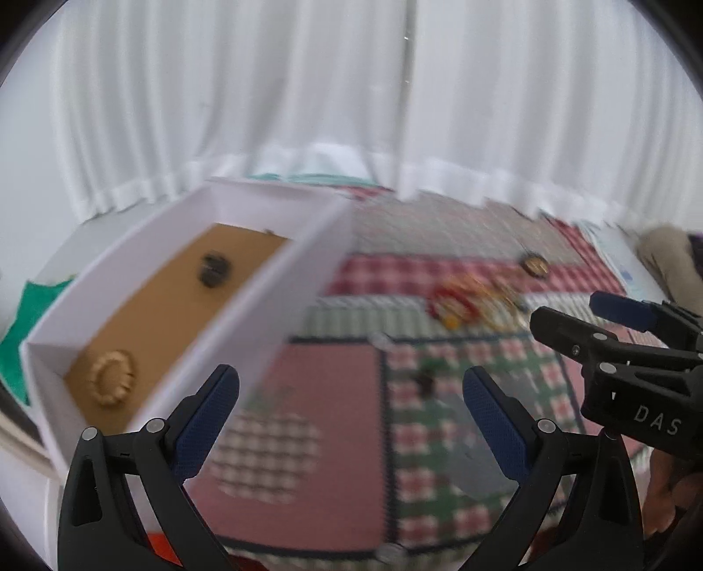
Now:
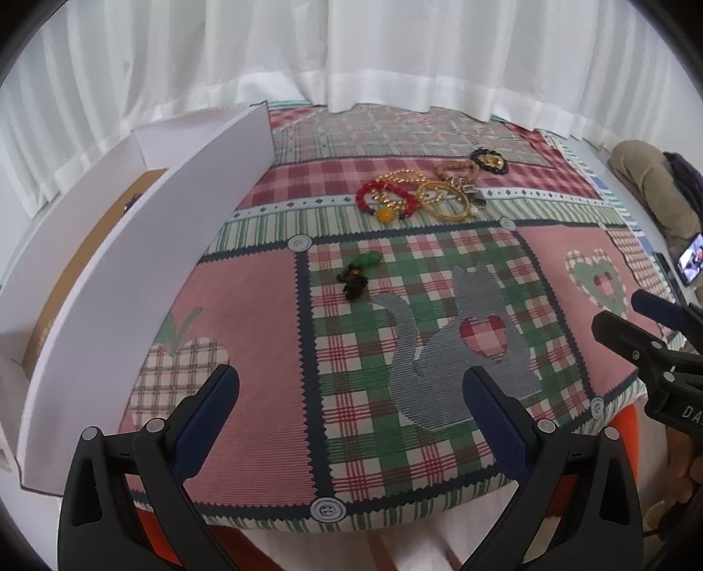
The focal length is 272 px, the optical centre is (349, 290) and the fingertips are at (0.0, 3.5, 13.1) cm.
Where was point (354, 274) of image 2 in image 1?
[424, 375]
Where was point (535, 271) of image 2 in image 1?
[562, 375]
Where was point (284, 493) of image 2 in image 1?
[359, 541]
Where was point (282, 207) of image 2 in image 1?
[363, 303]
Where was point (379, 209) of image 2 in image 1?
[445, 316]
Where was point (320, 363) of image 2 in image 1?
[395, 444]
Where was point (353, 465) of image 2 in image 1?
[414, 520]
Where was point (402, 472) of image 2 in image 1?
[449, 526]
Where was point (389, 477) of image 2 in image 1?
[439, 529]
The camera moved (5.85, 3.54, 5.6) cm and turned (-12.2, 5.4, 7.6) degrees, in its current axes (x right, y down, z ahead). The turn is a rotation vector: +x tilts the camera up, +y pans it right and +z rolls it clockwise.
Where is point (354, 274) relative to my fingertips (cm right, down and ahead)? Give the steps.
Match in image 1: (424, 375)
Lens distortion: too large to triangulate
Depth by eye: about 22.8 cm
Right of the camera = (x - centre x) * depth / focal length = (354 - 349) * 22.8 / 272 = 0.4 cm
Down from the camera = (y - centre y) * depth / focal length = (274 - 290) * 22.8 / 272 = -1.3 cm
From the fingertips = (right, down, depth) - fingertips = (0.4, -1.3, 22.8) - (0.0, 3.5, 13.1) = (0.4, -4.8, 9.7) cm
If I closed now, would that point be between the fingertips? no
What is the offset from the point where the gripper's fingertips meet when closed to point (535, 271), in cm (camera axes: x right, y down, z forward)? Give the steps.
Match in image 1: (562, 375)
Lens distortion: too large to triangulate
Depth by eye: about 24.3 cm
Right of the camera: about 20.1 cm
Down from the camera: about -2.1 cm
From the fingertips = (right, down, depth) - fingertips = (20.1, -2.1, 24.3) - (0.0, 3.5, 13.1) = (20.1, -5.6, 11.2) cm
If I closed now, would that point be between the fingertips? no
